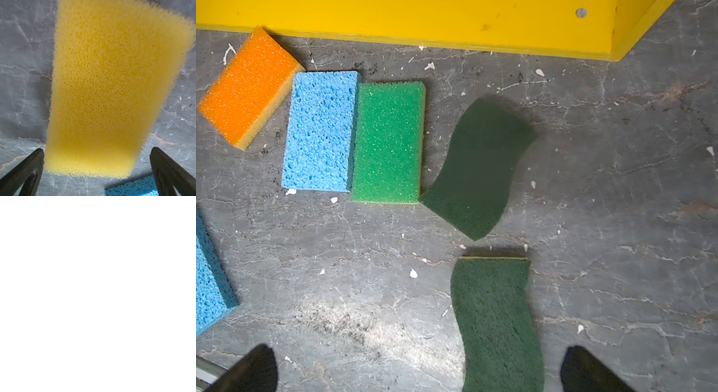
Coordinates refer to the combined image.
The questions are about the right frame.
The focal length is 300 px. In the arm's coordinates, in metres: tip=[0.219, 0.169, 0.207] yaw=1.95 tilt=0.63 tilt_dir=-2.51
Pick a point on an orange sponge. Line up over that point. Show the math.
Orange sponge: pixel (250, 87)
Spot straight below the gripper: (453, 277)
Offset right in the picture ≈ -0.223 m
Offset up in the picture ≈ 0.189 m
Picture right, in the arm's axes = (cos(yaw), sin(yaw)) = (cos(1.95), sin(1.95)) = (-0.370, 0.929)
Picture up, in the arm's axes = (-sin(yaw), cos(yaw)) = (-0.929, -0.370)
Move = offset right × picture right + offset up × picture up = -0.223 × (-0.370, 0.929) + 0.189 × (-0.929, -0.370) = (-0.093, -0.277) m
Target = tip + move = (0.219, 0.169) + (-0.093, -0.277) = (0.126, -0.108) m
Distance to move = √((-0.093)² + (-0.277)²) = 0.292 m
Lined up to begin with (within 0.02 m)? 0.292 ≥ 0.02, so no
